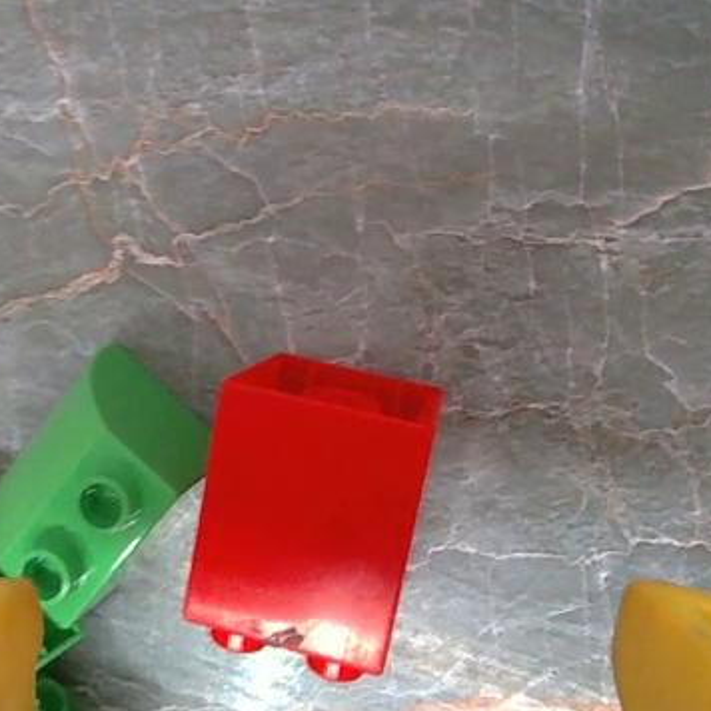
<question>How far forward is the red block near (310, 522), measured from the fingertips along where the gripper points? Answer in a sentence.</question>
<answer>The forward offset of the red block near (310, 522) from the gripper's fingertips along the gripper's axis is 20 mm.</answer>
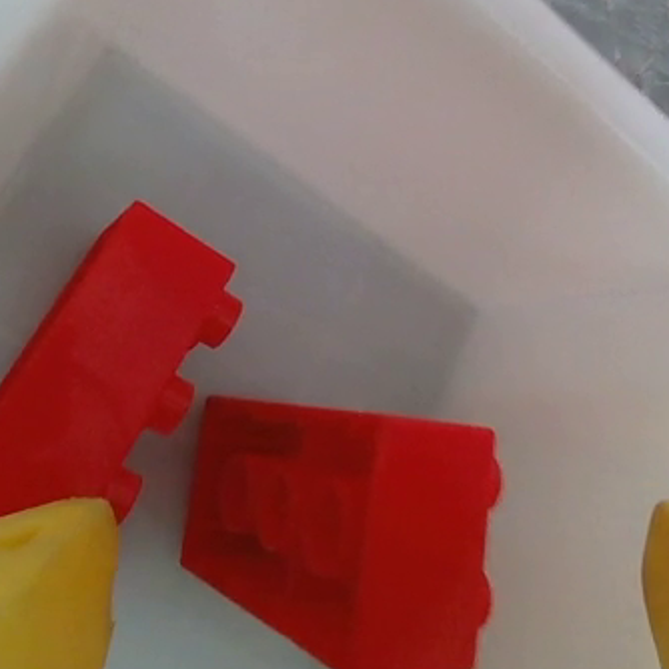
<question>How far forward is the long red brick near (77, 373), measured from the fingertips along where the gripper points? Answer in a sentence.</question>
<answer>The forward offset of the long red brick near (77, 373) from the gripper's fingertips along the gripper's axis is 24 mm.</answer>
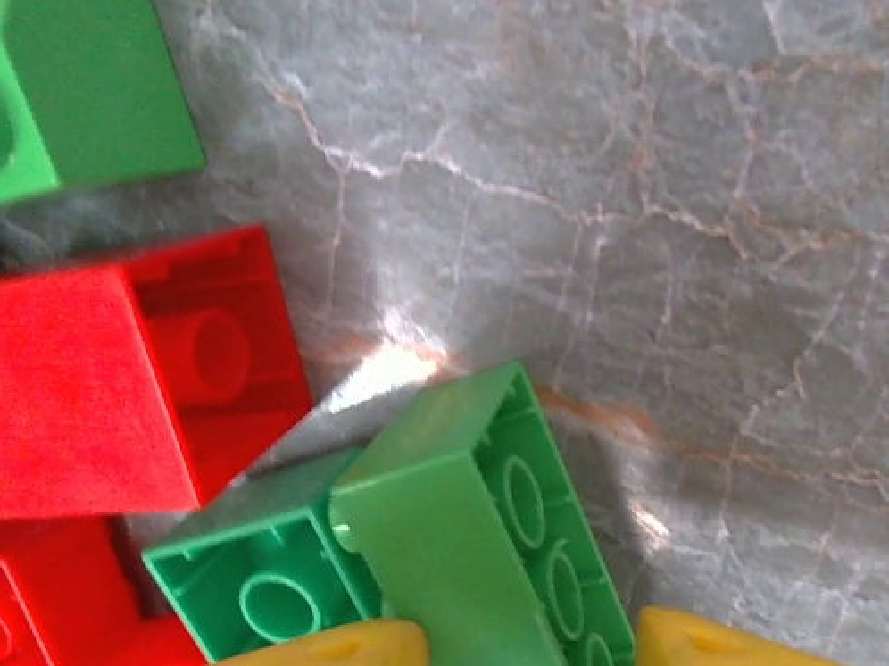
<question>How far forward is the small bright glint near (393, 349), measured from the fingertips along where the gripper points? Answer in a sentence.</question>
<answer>The forward offset of the small bright glint near (393, 349) from the gripper's fingertips along the gripper's axis is 32 mm.</answer>
